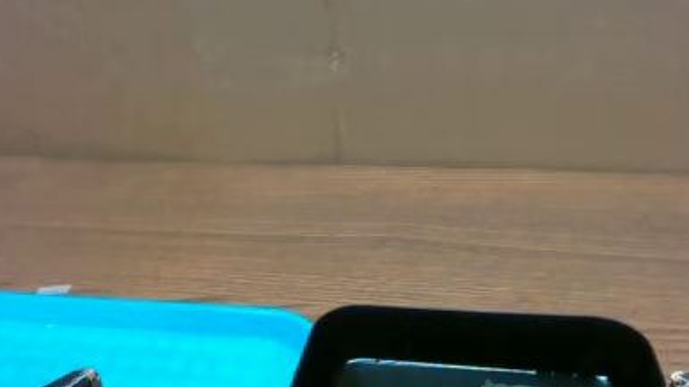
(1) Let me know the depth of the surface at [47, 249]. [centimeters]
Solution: 53.9 centimeters or so.
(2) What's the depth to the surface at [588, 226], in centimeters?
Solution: 50.0 centimeters.
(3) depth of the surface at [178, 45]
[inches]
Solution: Around 25.5 inches.
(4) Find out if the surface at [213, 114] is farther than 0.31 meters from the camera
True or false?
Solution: True
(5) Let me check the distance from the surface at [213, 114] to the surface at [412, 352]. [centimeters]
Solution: I get 42.2 centimeters.
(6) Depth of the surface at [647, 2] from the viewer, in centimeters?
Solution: 51.9 centimeters or so.
